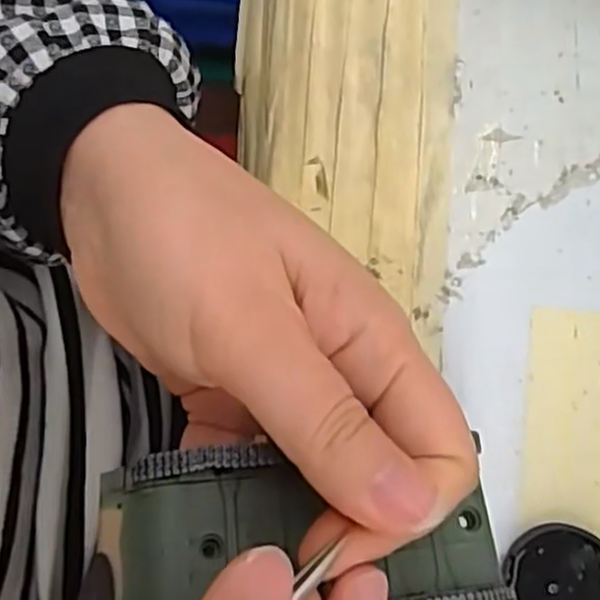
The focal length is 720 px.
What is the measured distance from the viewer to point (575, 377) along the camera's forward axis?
0.762ft

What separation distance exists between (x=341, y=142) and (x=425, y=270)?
0.168 feet

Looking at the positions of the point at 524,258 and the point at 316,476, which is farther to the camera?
the point at 524,258

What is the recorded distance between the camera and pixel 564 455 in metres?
0.23

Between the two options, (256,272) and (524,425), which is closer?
(256,272)

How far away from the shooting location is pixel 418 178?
0.24 metres

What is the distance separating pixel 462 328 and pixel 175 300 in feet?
0.36

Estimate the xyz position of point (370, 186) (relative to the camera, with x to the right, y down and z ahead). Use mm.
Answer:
(24, -39, 239)

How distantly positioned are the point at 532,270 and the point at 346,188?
0.221 feet

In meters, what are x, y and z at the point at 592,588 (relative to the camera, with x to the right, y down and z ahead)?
(0.088, 0.085, 0.228)

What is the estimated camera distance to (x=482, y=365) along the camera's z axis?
0.23 m

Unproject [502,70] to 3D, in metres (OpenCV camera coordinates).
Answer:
(0.071, -0.080, 0.240)

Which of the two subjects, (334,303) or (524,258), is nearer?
(334,303)

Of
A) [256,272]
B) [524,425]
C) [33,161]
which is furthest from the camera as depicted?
[524,425]

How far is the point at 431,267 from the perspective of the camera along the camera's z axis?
0.781 ft

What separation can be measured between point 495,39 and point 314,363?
0.482 feet

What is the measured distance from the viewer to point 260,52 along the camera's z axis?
24.7 centimetres

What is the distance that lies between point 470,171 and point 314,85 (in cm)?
6.1

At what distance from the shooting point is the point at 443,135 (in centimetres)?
23.9

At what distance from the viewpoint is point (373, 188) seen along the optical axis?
0.785ft

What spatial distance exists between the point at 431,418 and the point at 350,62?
125mm

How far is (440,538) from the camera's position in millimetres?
191

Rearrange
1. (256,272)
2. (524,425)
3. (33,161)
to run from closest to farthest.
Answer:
(256,272)
(33,161)
(524,425)
